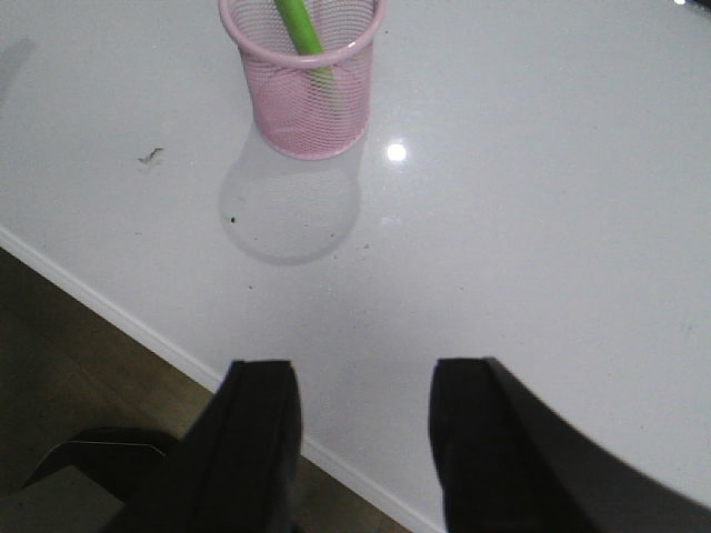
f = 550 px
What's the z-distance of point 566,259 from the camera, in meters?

About 0.350 meters

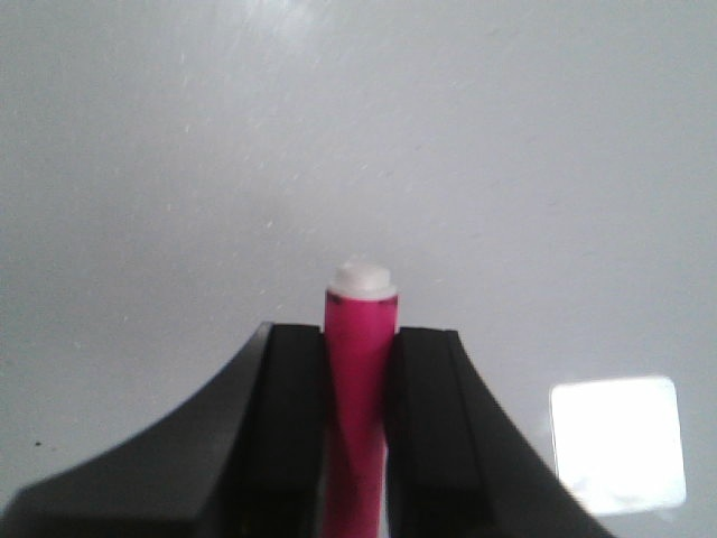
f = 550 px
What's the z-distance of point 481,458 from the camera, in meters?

About 0.075 meters

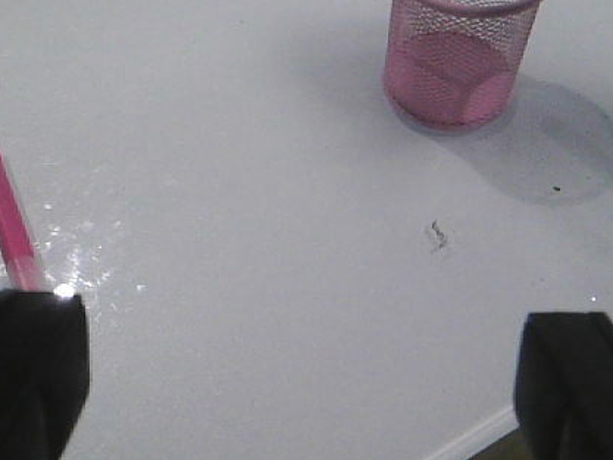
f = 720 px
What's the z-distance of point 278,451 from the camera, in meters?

About 0.341 meters

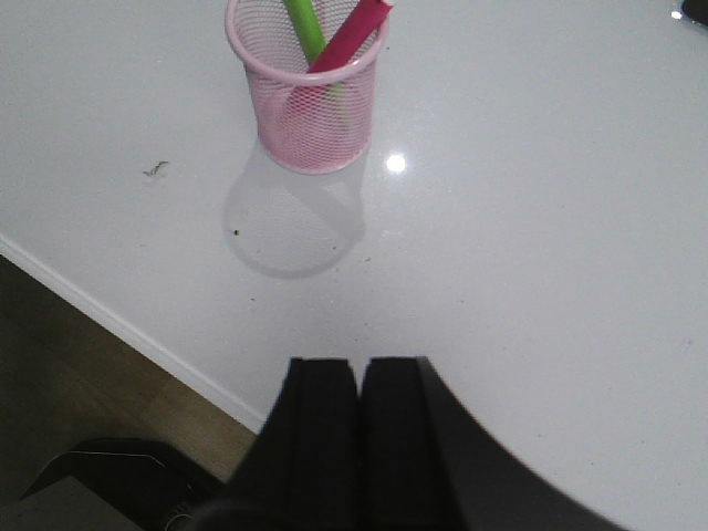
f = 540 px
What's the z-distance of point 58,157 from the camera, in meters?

About 0.381 meters

